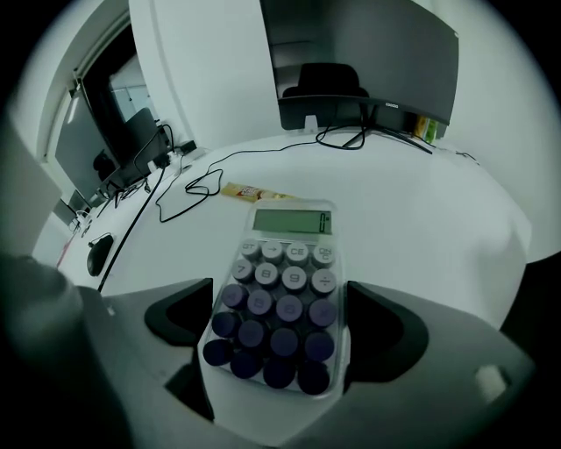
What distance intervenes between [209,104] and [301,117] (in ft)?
1.145

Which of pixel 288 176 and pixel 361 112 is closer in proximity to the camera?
pixel 288 176

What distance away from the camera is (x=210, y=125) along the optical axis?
0.419 m

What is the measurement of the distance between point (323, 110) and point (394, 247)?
42.9 centimetres

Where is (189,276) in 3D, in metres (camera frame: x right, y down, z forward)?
(-0.101, 0.063, 0.126)

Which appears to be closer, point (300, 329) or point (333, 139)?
point (300, 329)

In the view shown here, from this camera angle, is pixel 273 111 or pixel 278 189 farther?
pixel 273 111

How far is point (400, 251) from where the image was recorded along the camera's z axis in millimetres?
112

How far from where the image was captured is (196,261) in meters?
0.137

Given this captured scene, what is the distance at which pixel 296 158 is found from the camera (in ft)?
0.886

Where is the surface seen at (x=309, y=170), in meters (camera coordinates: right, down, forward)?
(0.054, -0.091, 0.230)

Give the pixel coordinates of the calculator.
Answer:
(285, 294)

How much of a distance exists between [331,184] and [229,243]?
170mm

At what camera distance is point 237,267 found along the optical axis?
93 millimetres

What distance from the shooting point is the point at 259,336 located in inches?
2.39

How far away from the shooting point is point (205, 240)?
0.512ft

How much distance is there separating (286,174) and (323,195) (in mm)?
84

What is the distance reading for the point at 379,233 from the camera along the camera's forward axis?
0.130 meters
